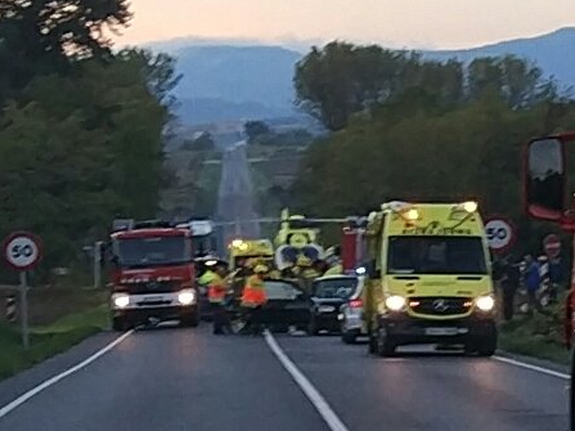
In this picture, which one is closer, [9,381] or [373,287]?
[9,381]

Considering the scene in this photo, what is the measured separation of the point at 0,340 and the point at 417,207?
48.4 feet

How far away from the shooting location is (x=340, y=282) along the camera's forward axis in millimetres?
54353

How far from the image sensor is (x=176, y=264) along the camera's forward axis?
2436 inches

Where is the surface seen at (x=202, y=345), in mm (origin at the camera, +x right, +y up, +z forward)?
(-1778, -2721, 48711)

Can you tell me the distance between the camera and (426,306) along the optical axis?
39.5m

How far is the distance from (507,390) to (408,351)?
1383 centimetres

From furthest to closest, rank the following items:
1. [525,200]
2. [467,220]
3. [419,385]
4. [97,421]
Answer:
[467,220] → [419,385] → [97,421] → [525,200]

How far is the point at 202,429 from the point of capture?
2332 cm

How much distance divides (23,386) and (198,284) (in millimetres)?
31808

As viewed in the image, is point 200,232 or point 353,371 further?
point 200,232

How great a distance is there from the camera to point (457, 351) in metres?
42.4

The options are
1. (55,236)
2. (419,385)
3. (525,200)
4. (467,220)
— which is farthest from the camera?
(55,236)

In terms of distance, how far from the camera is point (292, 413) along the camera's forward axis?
1003 inches

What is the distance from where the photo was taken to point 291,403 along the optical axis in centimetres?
2731

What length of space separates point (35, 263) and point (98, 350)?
6.13 m

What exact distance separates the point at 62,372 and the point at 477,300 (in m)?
7.19

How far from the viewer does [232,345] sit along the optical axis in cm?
4833

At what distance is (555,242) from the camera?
40.2 m

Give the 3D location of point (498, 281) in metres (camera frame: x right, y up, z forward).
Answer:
(4.64, -1.44, 51.14)

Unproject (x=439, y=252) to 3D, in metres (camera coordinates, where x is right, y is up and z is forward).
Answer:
(2.62, -0.64, 40.07)

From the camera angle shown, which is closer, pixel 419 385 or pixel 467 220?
pixel 419 385

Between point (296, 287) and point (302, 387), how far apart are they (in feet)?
84.1
